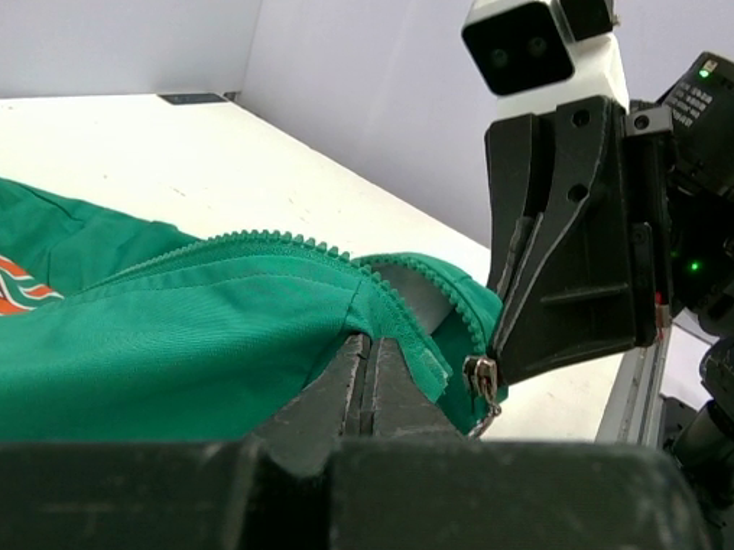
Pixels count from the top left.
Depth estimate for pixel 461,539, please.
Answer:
about 1.2 in
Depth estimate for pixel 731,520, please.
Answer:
about 17.3 in
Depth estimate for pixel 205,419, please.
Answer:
about 6.0 in
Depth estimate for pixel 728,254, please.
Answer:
about 11.6 in
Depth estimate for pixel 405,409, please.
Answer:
about 3.6 in
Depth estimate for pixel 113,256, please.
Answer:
about 15.8 in
